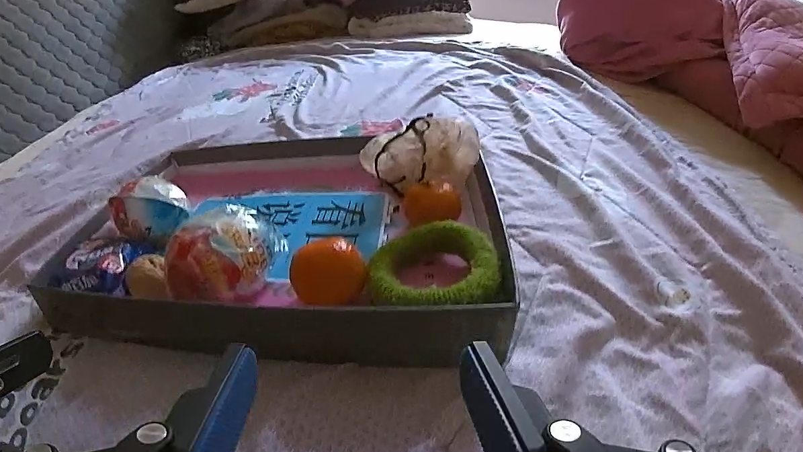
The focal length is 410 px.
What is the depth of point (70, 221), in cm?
34.2
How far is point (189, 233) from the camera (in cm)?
20.2
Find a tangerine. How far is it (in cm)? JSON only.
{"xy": [330, 272], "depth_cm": 20.7}
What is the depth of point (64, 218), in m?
0.344
